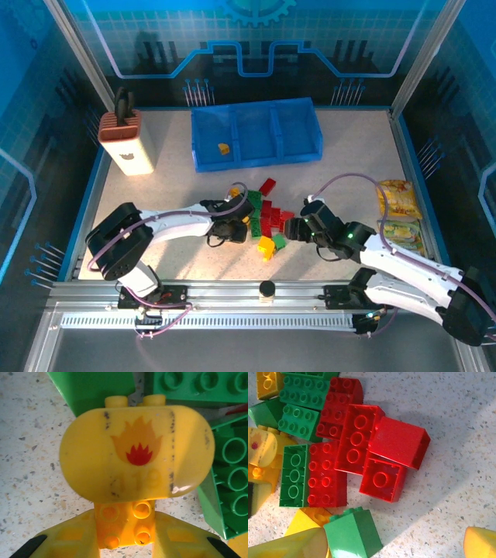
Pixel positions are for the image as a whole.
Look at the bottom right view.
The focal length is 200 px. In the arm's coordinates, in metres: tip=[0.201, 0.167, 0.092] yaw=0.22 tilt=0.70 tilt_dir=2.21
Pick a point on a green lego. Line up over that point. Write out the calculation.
Green lego: pixel (352, 537)
Spot straight below the gripper: (425, 520)
Error right in the image ≈ -0.053 m
Error up in the image ≈ -0.012 m
Image right, in the arm's axes = (cos(yaw), sin(yaw)) = (cos(0.22), sin(0.22)) = (0.976, 0.218)
Image up, in the arm's axes = (-sin(yaw), cos(yaw)) = (-0.218, 0.976)
Move = error right · image right + error up · image up = -0.053 · (0.976, 0.218) + (-0.012) · (-0.218, 0.976) = (-0.049, -0.023) m
New position = tip + move = (0.201, 0.167) + (-0.049, -0.023) = (0.152, 0.144) m
Length of the move = √((-0.049)² + (-0.023)²) = 0.054 m
Lined up before moving (within 0.02 m)? 0.054 ≥ 0.02, so no
